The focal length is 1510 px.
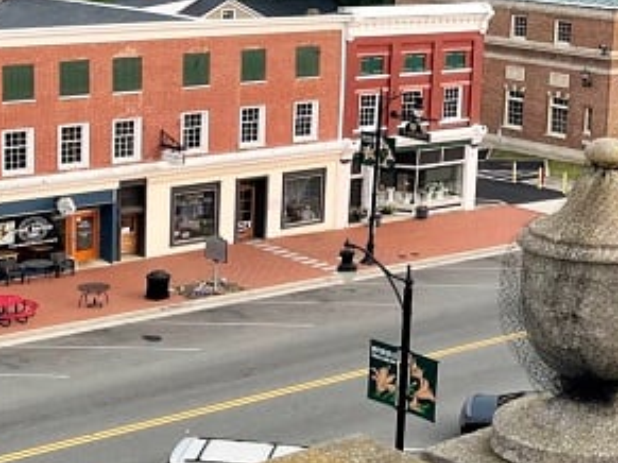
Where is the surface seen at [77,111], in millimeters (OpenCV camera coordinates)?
(-6820, -3541, 44512)

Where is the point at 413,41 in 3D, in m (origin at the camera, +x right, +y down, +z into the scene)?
(3.67, -6.70, 52.90)

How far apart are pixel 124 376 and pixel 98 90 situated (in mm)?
12600

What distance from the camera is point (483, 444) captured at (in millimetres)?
6252

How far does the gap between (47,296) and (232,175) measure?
28.9 feet

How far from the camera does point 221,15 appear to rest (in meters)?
69.3

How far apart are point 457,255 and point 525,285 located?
42.4 meters

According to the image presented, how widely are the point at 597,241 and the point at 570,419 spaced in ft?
2.48

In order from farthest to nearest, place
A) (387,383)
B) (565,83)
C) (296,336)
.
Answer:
(565,83)
(296,336)
(387,383)

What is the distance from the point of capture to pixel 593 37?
65.0 meters

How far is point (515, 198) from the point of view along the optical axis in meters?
58.3

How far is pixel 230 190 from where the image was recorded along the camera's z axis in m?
48.4

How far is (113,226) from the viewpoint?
4574 centimetres

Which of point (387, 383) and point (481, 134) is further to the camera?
point (481, 134)

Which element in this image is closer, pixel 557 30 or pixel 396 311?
pixel 396 311

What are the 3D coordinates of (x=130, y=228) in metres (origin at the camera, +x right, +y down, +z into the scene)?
(-5.49, -0.11, 46.61)

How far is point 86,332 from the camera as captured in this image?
3870 cm

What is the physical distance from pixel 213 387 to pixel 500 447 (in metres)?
28.3

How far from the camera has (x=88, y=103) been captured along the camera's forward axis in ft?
146

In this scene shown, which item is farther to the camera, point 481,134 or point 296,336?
point 481,134

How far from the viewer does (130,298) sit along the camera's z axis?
137 feet

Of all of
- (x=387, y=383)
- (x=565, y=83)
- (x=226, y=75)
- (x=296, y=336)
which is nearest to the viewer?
(x=387, y=383)

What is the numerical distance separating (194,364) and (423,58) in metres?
20.8
